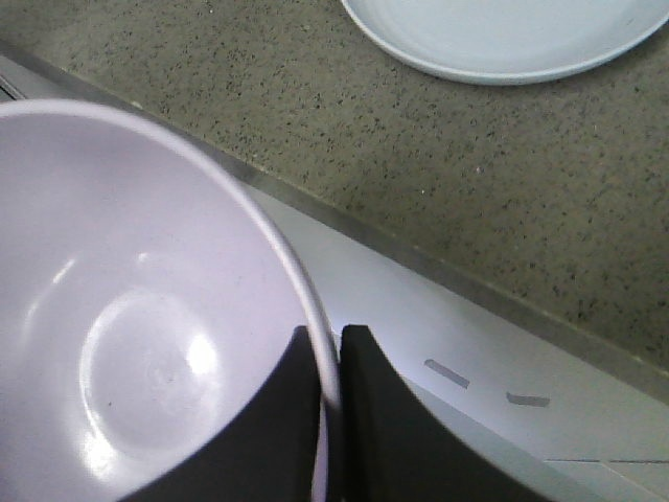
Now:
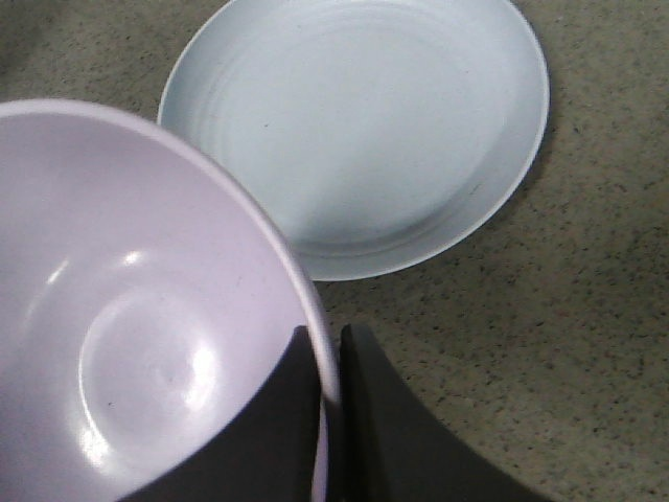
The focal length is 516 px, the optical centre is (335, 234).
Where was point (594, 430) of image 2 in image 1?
out of view
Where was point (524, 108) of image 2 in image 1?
out of view
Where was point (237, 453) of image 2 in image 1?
on the gripper
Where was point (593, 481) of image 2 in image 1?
out of view
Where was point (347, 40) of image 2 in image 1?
out of view
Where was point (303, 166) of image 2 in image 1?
out of view
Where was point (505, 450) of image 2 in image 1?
[642, 211]
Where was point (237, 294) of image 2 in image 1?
moved
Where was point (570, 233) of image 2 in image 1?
out of view
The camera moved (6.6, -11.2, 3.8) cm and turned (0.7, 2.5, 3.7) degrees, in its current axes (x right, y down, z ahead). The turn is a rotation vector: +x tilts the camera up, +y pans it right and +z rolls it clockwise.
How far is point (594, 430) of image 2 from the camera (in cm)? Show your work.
Match in image 1: out of view, so can't triangulate
Estimated depth ≈ 22.7 cm
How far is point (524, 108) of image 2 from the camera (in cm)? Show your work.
Match in image 1: out of view, so can't triangulate
Estimated depth ≈ 28.1 cm
